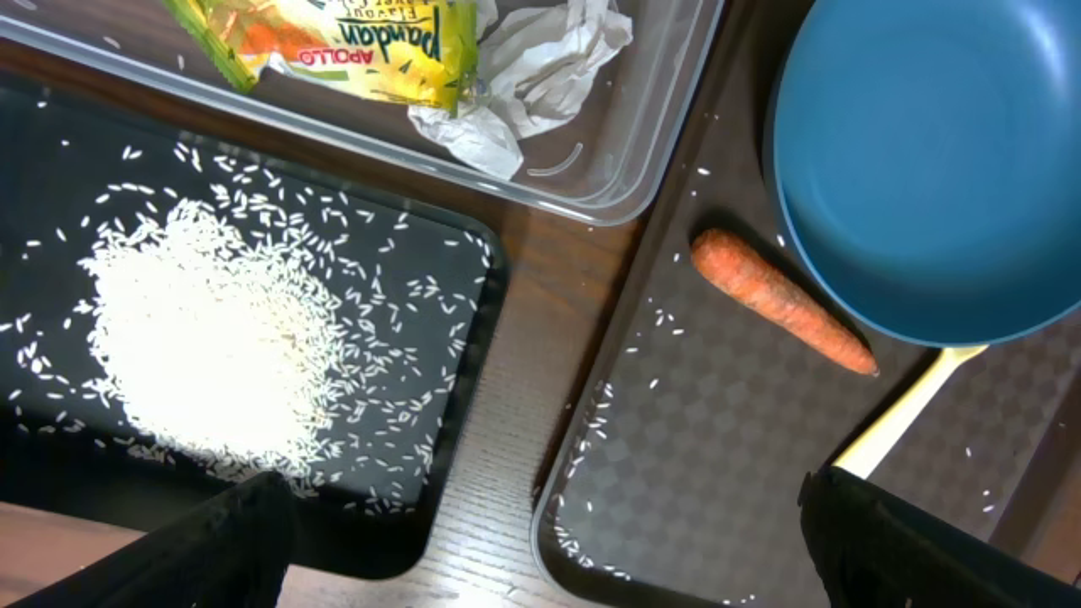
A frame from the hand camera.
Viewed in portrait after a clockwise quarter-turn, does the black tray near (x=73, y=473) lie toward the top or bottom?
top
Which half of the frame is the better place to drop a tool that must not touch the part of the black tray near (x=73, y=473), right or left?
right
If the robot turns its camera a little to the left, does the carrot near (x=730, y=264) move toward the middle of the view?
no
